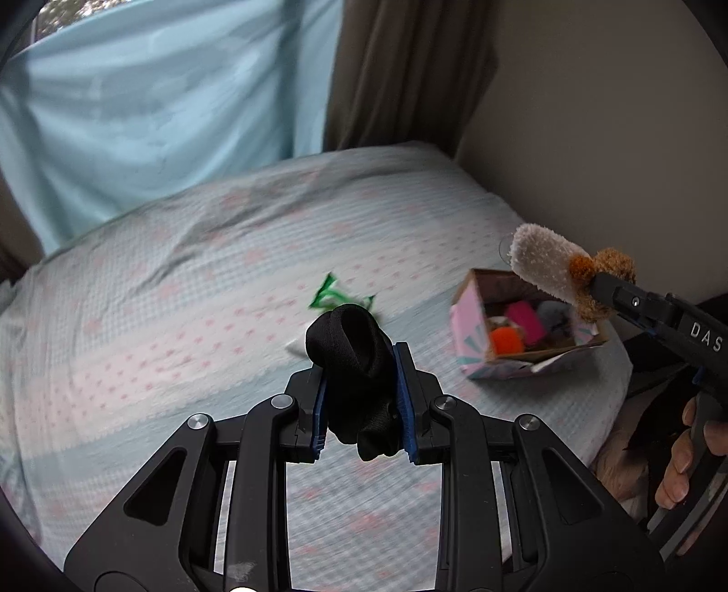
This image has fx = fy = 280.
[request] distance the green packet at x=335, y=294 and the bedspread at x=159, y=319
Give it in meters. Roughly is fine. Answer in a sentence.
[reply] In the real scene, the green packet at x=335, y=294 and the bedspread at x=159, y=319 are separated by 0.33 m, point to point.
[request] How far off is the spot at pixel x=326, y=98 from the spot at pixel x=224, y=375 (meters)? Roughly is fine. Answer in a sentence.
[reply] The actual distance between the spot at pixel x=224, y=375 and the spot at pixel x=326, y=98 is close to 0.82 m.
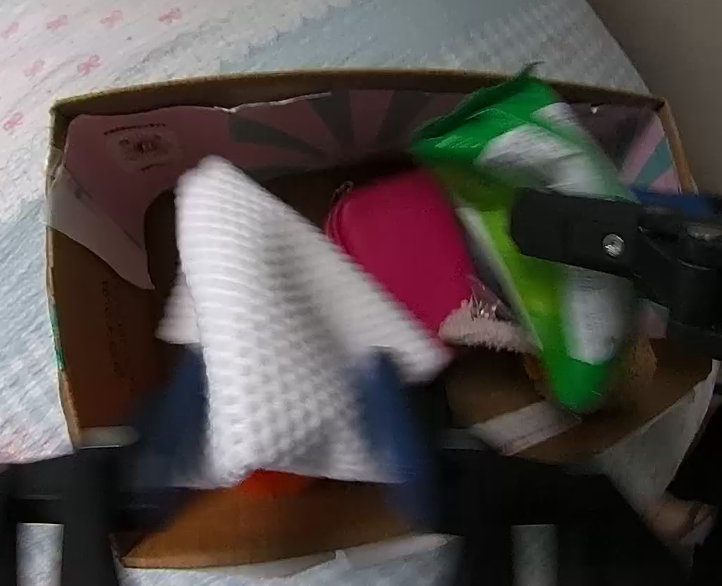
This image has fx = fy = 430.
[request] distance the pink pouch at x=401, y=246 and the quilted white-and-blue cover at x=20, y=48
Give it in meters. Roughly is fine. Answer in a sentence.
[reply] In the real scene, the pink pouch at x=401, y=246 and the quilted white-and-blue cover at x=20, y=48 are separated by 0.24 m, point to point.
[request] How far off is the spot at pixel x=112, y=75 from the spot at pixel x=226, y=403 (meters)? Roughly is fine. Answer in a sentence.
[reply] The actual distance between the spot at pixel x=226, y=403 and the spot at pixel x=112, y=75 is close to 0.19 m.
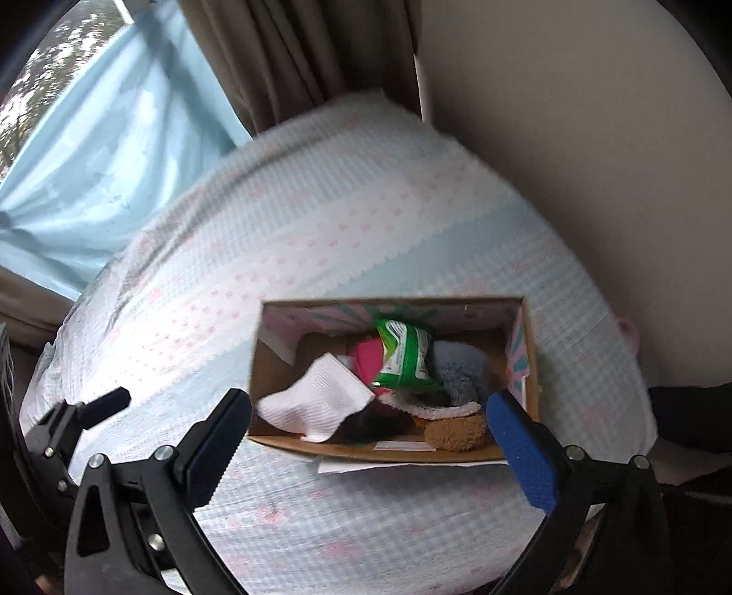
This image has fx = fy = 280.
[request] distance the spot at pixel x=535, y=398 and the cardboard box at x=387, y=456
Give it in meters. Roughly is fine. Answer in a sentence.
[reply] In the real scene, the spot at pixel x=535, y=398 and the cardboard box at x=387, y=456 are separated by 0.16 m, point to point.
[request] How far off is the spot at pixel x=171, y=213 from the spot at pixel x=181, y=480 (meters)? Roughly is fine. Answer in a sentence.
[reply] The actual distance between the spot at pixel x=181, y=480 and the spot at pixel x=171, y=213 is close to 0.71 m.
